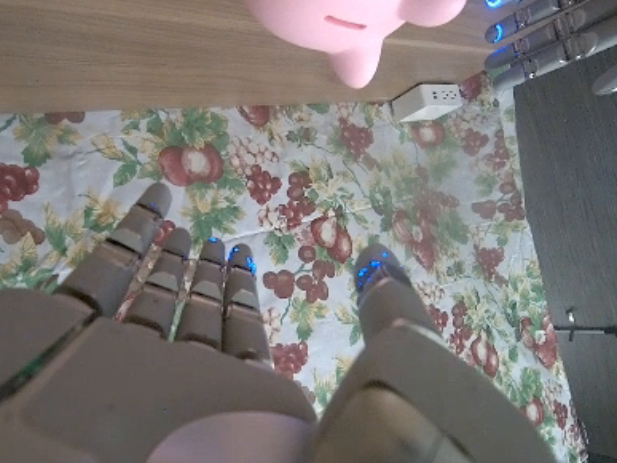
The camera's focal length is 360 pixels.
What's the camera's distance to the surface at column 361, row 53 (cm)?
26.1 cm
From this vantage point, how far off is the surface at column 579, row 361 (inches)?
73.6 in
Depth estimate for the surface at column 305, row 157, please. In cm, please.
62.6 cm
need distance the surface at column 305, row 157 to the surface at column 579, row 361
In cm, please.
189.4 cm
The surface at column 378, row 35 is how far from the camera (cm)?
25.1 cm
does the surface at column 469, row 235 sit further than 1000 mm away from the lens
No
